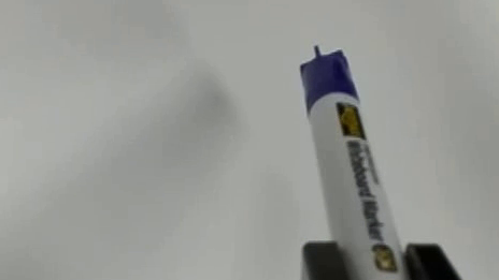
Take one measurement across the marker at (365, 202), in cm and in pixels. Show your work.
Real size ≈ 1.4 cm
Endpoints: (327, 214), (386, 197)
Size in the image = √((386 - 327)² + (214 - 197)²) = 61 px
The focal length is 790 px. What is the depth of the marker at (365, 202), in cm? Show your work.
Distance from the camera = focal length × real size / size in the image = 790 × 1.4 / 61 = 18.1 cm
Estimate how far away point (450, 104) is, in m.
0.372
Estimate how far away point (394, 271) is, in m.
0.156
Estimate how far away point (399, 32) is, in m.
0.352
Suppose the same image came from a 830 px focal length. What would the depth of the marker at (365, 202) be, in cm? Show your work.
Distance from the camera = focal length × real size / size in the image = 830 × 1.4 / 61 = 19.0 cm
